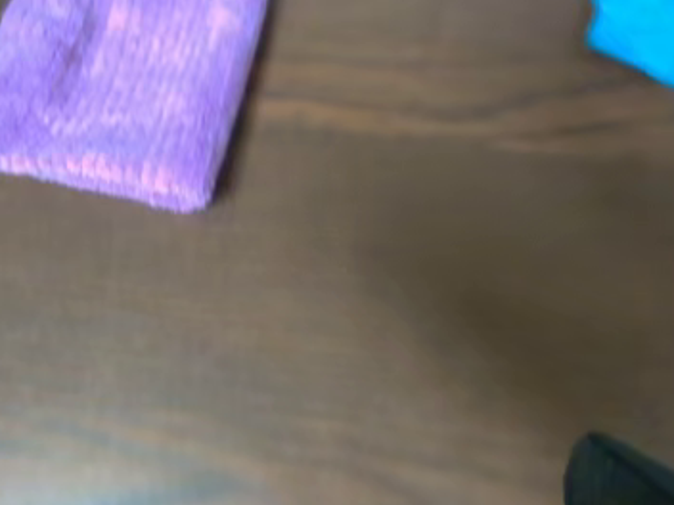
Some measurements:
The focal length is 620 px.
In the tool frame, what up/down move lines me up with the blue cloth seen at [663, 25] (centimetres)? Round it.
You'd move 4 cm up.
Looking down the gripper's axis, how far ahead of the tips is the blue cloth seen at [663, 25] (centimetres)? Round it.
Something like 28 cm.
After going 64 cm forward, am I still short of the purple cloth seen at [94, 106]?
no
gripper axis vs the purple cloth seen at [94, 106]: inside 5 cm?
no
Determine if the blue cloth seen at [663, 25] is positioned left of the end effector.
no
